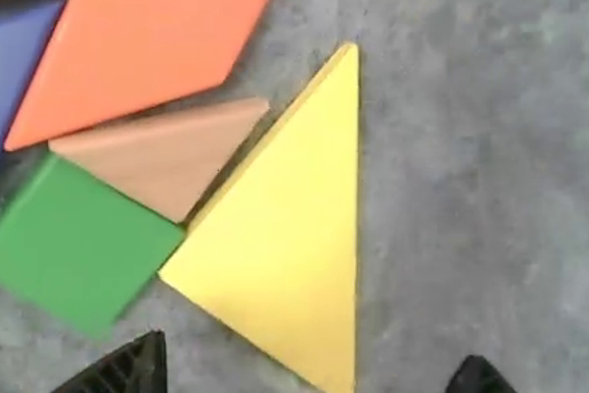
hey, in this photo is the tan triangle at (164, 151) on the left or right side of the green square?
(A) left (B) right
B
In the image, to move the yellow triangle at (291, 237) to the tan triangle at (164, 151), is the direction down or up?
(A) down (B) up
B
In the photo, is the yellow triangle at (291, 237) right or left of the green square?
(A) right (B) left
A
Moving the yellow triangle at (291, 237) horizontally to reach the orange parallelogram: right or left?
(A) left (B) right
A
